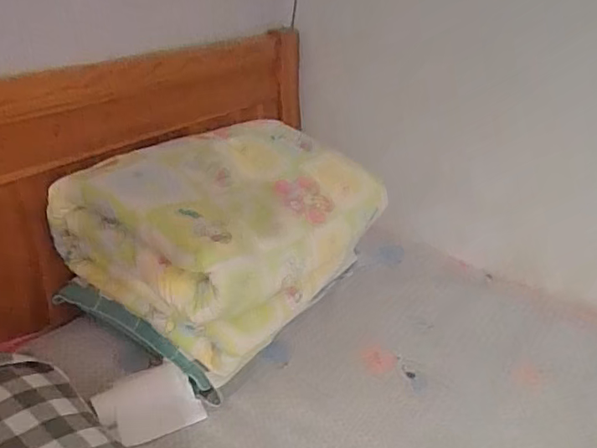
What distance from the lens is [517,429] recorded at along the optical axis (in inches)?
42.47

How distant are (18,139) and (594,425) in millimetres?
1331

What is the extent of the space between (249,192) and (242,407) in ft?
1.492

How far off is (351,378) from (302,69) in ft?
4.260

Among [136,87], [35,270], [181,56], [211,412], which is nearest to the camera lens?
[211,412]

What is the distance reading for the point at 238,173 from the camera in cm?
117.8

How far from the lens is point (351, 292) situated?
142.5 cm

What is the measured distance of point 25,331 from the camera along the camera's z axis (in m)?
1.098

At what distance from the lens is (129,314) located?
3.450 feet

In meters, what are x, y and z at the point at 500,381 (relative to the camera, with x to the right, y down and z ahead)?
(0.451, 0.357, 1.203)

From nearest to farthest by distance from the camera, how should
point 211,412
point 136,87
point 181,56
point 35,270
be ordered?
1. point 211,412
2. point 35,270
3. point 136,87
4. point 181,56

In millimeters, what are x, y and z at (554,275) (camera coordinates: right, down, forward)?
(885, 189, 1923)

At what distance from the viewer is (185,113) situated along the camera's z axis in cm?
140.6

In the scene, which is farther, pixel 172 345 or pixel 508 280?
pixel 508 280

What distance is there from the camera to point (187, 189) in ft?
3.357

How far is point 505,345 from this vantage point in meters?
1.309

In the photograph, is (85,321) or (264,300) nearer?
(264,300)

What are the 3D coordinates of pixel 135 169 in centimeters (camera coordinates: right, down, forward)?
(-33.1, -10.8, 105.8)

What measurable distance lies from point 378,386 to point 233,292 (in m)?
0.424

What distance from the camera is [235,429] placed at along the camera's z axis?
935 millimetres

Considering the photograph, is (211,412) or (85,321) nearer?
(211,412)

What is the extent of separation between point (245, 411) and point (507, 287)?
1236mm

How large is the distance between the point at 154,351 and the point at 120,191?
32.3 cm
